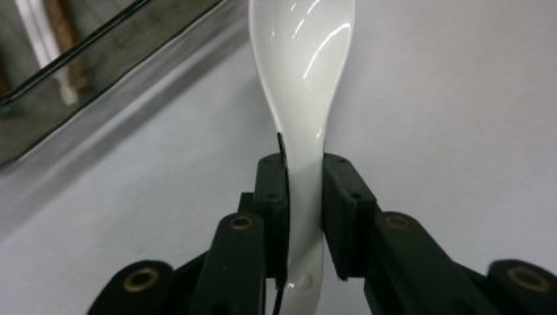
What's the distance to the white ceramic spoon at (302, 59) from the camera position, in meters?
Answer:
0.089 meters
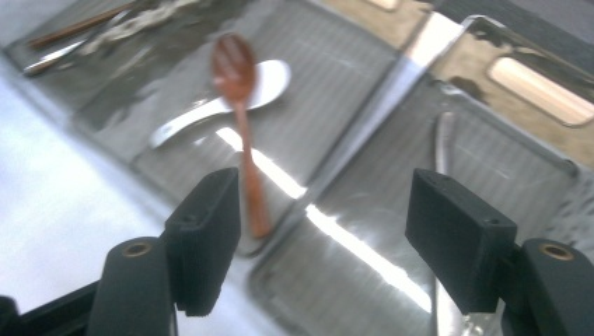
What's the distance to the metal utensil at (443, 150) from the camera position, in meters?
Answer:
0.264 meters
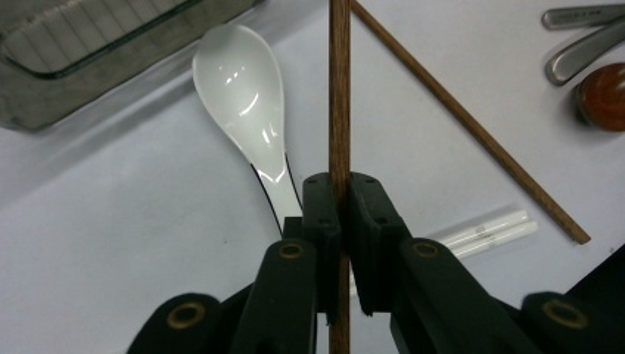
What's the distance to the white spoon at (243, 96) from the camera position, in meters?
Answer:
0.164 meters
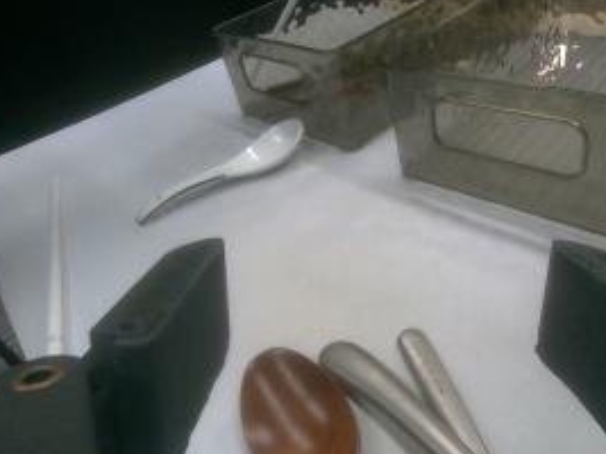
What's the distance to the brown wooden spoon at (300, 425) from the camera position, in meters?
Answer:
0.181 meters
